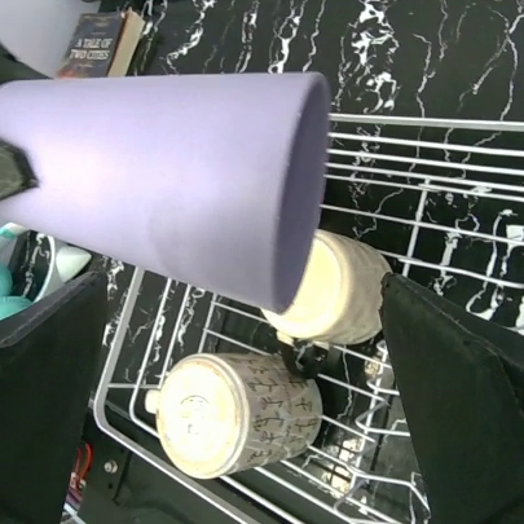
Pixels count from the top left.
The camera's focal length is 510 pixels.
### Down or up in the picture: which way must the lavender tumbler go to end up at the cream mug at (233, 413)?
A) up B) down
B

### Is the lavender tumbler supposed to come closer to the camera or go farther from the camera to get to the cream mug?
A) closer B) farther
B

### gripper close to the lavender tumbler: should it move right or left to line up?
A) left B) right
A

